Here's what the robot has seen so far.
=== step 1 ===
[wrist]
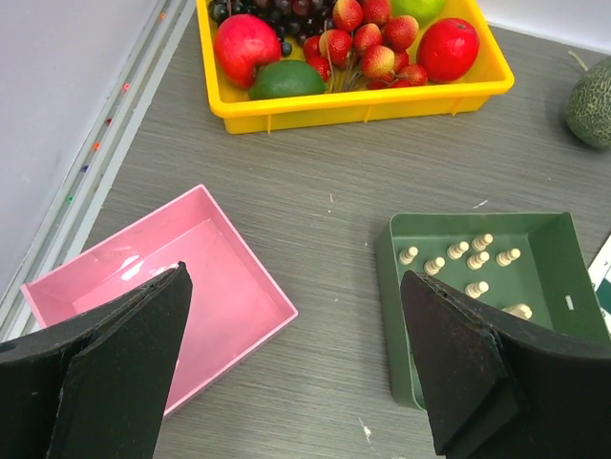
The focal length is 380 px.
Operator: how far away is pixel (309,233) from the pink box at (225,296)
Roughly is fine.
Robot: 0.11 m
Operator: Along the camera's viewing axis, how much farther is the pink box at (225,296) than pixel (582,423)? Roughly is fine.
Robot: 0.32 m
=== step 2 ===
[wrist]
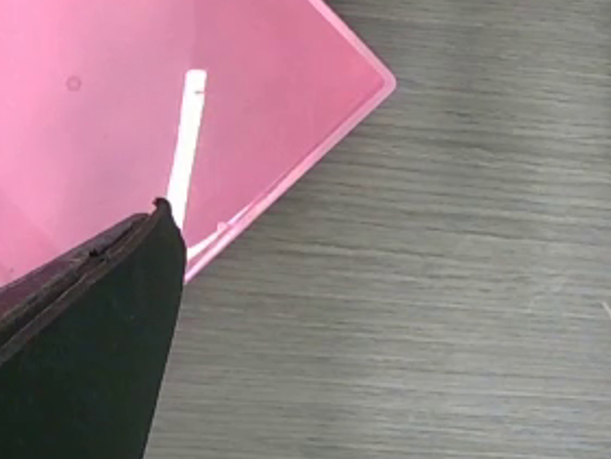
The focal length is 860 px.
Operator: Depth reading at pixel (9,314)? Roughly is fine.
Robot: 0.10 m
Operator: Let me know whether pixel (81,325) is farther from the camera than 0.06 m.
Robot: yes
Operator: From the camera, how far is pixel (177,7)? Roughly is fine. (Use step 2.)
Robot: 0.29 m
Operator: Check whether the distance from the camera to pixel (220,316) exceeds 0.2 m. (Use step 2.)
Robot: yes
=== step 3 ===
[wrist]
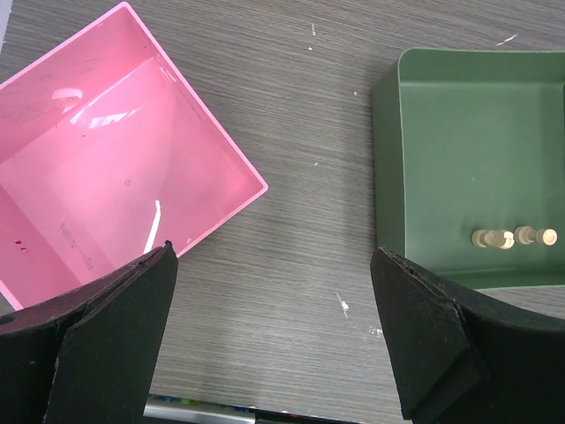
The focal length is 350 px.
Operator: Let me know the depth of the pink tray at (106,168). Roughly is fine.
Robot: 0.28 m
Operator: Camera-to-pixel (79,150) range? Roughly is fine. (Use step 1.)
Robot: 0.46 m
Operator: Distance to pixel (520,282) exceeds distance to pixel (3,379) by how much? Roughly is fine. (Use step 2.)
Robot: 0.20 m
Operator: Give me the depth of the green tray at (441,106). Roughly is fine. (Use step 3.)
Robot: 0.31 m
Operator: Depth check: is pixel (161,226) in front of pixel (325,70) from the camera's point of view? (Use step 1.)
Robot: yes
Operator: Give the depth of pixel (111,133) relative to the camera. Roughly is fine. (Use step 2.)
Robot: 0.30 m
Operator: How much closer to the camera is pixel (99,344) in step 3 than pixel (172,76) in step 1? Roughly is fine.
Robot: 0.39 m
